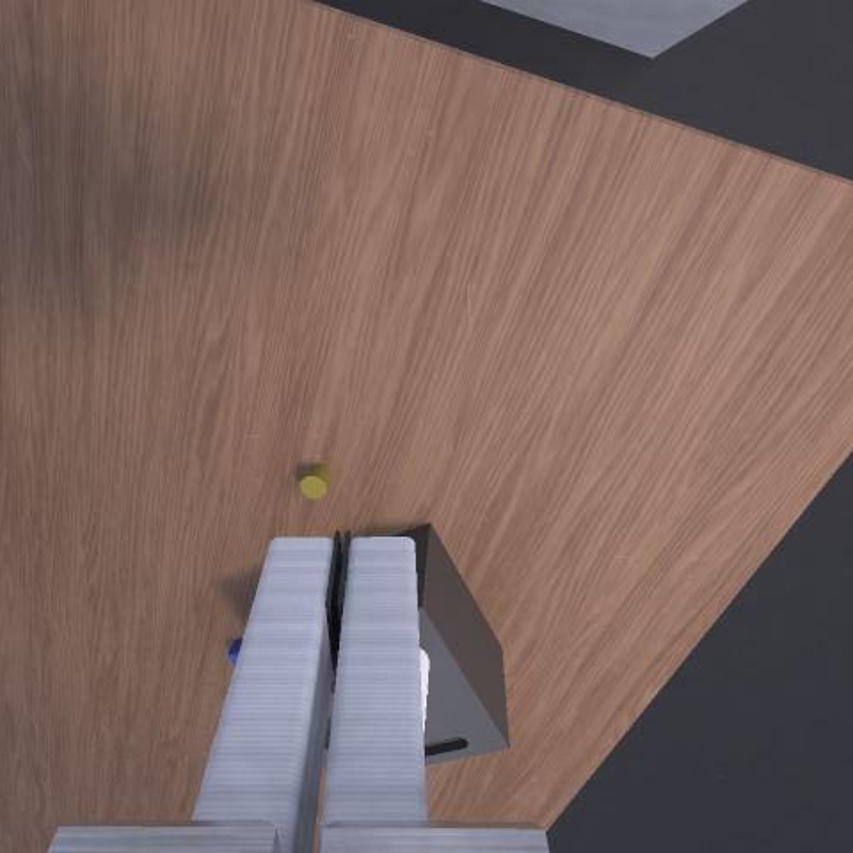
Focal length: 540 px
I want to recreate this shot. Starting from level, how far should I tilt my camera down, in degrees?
Approximately 65 deg
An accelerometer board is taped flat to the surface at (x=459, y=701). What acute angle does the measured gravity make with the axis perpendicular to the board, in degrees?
Approximately 0 deg
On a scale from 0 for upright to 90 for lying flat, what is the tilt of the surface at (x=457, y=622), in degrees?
Approximately 0 deg
